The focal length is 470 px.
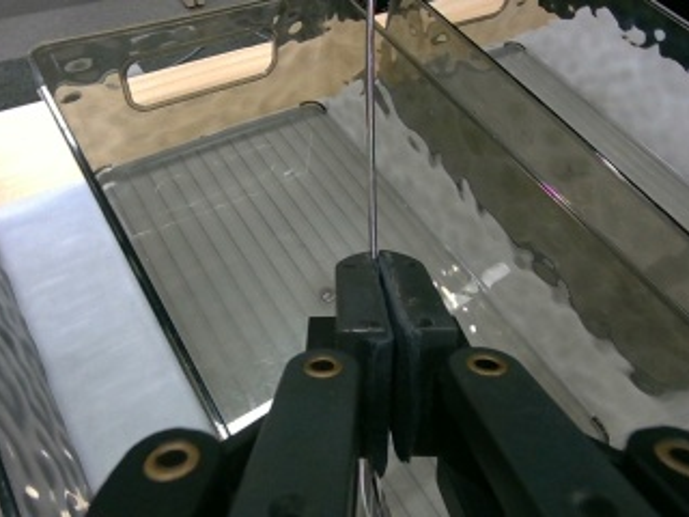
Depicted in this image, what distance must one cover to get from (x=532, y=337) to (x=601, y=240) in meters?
0.070

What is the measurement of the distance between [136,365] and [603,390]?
0.205 metres

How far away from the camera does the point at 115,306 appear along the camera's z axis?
0.214 metres

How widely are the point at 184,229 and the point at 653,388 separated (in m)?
0.223

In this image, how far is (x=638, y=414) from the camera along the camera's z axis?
19.4 cm

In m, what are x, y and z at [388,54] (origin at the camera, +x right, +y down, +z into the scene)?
(0.022, -0.103, 0.236)

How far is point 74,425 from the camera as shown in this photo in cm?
18.4

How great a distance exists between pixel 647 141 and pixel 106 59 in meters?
0.342

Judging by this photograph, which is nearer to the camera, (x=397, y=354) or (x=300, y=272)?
(x=397, y=354)

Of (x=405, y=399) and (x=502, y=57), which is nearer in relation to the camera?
(x=405, y=399)

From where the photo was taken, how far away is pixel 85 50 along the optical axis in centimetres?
19.9

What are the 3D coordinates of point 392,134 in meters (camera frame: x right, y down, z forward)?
(0.027, -0.069, 0.262)

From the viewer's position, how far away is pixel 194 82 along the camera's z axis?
0.817 feet

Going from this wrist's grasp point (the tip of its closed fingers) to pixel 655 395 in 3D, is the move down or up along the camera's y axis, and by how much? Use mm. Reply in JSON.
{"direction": "down", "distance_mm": 46}

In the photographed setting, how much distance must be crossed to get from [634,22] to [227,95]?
271 millimetres

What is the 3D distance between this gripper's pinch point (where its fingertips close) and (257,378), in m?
0.112

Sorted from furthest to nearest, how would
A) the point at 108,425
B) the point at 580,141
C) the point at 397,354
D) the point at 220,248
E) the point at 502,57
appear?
1. the point at 502,57
2. the point at 220,248
3. the point at 580,141
4. the point at 108,425
5. the point at 397,354

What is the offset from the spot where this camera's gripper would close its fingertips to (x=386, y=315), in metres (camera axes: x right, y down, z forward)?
(0.000, 0.003, -0.027)

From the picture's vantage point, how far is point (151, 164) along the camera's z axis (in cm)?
26.1

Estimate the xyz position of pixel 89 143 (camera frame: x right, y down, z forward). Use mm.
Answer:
(-130, -59, 235)

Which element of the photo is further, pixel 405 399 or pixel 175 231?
pixel 175 231

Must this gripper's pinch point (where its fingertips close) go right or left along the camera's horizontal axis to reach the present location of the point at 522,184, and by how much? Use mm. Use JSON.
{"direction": "right", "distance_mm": 67}

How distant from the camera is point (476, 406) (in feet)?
0.206

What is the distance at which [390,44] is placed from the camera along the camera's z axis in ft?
0.761

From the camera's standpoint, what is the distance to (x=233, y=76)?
10.25 inches

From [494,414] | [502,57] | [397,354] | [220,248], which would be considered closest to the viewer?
[494,414]

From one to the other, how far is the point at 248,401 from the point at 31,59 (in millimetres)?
166
